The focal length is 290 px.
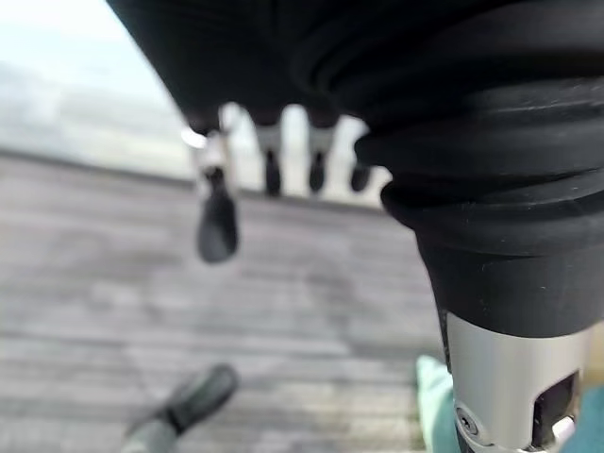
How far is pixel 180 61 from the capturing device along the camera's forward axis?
90 mm

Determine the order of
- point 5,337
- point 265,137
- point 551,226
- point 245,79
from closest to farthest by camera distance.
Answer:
1. point 551,226
2. point 245,79
3. point 265,137
4. point 5,337

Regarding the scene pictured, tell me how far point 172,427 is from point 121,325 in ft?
0.684

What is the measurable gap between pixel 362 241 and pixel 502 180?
0.694m

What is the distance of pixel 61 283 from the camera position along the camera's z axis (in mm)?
570

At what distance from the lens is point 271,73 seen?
9.1cm

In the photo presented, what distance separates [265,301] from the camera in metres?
0.631

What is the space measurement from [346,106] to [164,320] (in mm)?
607

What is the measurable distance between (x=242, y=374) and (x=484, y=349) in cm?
54.9

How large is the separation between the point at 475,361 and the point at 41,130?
0.901 m

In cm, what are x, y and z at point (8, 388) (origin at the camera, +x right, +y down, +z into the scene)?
(-49.5, 23.9, 47.9)

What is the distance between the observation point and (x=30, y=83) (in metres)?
0.588

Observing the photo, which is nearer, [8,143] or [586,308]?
[586,308]

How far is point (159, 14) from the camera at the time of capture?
0.259 feet

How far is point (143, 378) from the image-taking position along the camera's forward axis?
530 mm

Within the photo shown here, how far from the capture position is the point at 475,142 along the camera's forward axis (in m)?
0.060

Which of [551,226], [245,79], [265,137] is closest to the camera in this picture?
[551,226]

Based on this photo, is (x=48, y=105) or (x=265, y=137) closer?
(x=265, y=137)

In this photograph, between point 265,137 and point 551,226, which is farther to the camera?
point 265,137

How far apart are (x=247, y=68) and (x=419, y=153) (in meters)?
0.058

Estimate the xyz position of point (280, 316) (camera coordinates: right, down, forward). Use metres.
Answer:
(-0.059, 0.155, 0.622)

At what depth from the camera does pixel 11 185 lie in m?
0.622

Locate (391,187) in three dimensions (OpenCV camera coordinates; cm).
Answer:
(2.5, -1.7, 9.0)
